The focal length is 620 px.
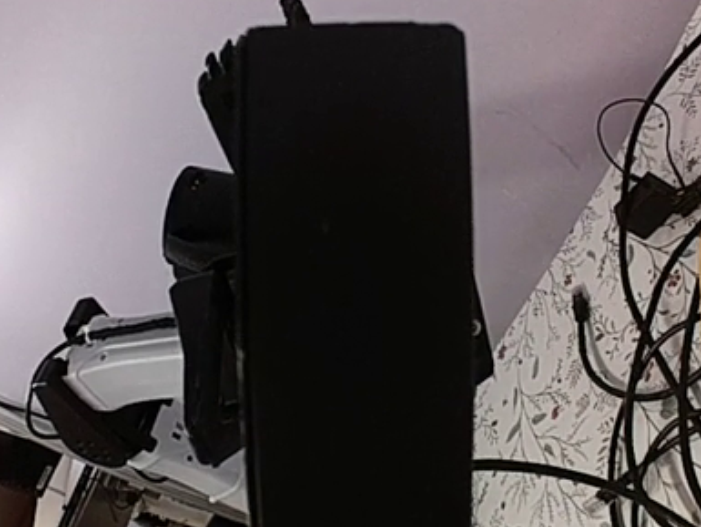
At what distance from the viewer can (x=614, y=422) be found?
438mm

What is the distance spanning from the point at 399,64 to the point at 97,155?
0.671 m

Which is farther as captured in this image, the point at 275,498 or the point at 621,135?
the point at 621,135

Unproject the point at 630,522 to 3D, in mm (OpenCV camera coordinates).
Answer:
(197, 182, 381)

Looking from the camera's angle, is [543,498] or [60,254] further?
[60,254]

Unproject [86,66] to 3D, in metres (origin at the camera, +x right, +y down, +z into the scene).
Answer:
(-0.289, -0.214, 0.614)

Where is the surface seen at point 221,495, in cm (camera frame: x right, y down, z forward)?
(-12.0, 21.5, 54.3)

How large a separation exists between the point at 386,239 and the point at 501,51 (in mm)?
611

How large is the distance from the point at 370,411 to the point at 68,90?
2.211 ft

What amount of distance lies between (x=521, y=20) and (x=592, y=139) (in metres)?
0.158

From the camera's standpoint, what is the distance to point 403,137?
66 millimetres

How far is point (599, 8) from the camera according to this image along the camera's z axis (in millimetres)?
591

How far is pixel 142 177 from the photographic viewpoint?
0.675m

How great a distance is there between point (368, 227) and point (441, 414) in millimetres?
23

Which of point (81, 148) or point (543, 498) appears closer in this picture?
point (543, 498)

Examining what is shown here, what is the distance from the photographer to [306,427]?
0.224ft

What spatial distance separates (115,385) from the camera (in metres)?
0.432

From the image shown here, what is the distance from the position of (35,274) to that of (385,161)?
77.9cm

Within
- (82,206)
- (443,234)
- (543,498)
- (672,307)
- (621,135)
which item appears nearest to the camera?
(443,234)

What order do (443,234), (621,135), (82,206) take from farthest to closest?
1. (82,206)
2. (621,135)
3. (443,234)

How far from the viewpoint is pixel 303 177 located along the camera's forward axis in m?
0.067

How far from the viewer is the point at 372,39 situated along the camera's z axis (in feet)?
0.215

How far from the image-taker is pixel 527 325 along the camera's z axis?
2.147ft
